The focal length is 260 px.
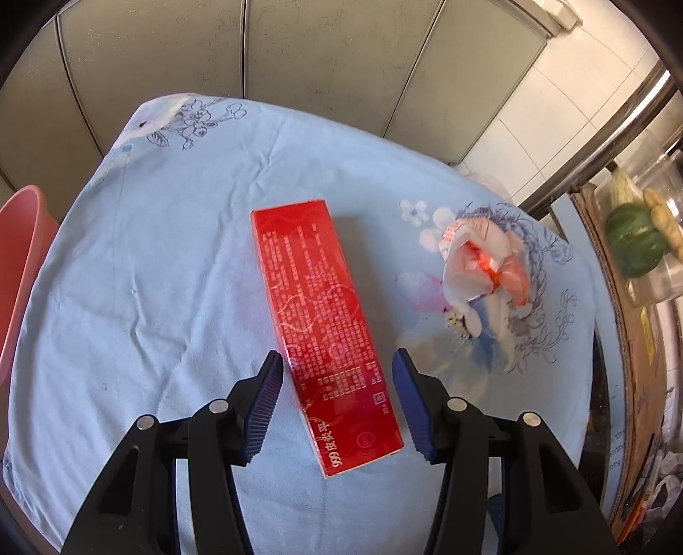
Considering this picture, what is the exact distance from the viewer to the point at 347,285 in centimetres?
12.5

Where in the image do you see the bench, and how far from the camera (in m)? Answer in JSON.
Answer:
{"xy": [141, 308], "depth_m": 0.120}

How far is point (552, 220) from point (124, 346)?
46.1 cm

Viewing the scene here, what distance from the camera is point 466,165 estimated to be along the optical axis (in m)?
0.836

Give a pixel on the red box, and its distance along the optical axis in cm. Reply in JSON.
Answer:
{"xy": [320, 325], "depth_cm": 11.7}

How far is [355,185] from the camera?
17.6 cm

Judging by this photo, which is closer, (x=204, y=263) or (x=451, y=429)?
(x=451, y=429)

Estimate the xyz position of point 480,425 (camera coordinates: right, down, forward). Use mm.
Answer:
(43, 42, 65)

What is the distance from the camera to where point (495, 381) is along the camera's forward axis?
152 mm

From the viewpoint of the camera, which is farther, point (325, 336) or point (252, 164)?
point (252, 164)

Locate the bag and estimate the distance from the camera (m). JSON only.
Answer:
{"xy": [487, 269], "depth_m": 0.147}

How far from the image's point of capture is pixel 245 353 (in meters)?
0.128

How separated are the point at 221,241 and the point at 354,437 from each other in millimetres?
128

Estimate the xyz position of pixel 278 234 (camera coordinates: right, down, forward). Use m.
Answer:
(-0.030, -0.028, 0.125)

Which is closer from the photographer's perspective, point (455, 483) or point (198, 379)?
point (455, 483)

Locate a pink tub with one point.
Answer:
[19,265]

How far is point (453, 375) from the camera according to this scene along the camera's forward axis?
14.8 cm

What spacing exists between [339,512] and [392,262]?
0.154 metres

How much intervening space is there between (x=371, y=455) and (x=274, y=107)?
24.2 centimetres

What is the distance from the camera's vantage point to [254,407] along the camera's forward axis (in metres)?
0.079

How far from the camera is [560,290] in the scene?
188mm
